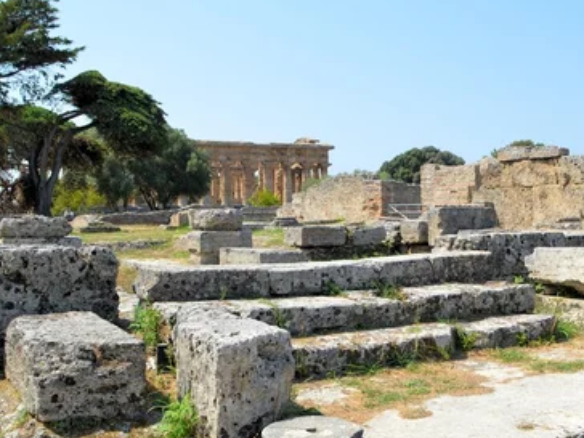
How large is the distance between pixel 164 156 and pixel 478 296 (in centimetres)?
4664

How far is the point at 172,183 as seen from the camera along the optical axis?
5226 centimetres

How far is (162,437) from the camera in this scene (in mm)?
4108

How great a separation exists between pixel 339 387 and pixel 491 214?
22.4 ft

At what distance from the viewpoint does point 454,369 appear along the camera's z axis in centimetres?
554

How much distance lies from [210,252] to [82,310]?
824 cm

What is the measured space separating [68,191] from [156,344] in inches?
1930

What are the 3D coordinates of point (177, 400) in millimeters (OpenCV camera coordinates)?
(-700, 1119, 4502)

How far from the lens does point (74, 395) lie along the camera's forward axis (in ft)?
13.7

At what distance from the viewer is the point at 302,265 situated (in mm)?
6998

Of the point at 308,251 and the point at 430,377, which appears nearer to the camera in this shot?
the point at 430,377

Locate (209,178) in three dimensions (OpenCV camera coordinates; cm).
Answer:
(-610, -300, 5372)

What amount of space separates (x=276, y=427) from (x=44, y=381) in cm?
137

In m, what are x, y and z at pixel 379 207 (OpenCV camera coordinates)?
(3.43, -0.44, 27.57)

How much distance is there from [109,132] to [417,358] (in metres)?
33.2

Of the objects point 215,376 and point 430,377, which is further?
point 430,377

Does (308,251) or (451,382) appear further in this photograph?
(308,251)

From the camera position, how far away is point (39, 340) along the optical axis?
431 centimetres

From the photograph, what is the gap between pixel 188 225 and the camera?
94.2ft

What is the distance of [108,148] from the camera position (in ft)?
136

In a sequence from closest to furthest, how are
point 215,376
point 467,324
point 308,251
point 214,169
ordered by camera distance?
point 215,376 → point 467,324 → point 308,251 → point 214,169

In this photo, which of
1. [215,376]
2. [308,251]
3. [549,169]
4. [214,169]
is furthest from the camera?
[214,169]

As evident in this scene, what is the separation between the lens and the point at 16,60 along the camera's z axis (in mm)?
35061
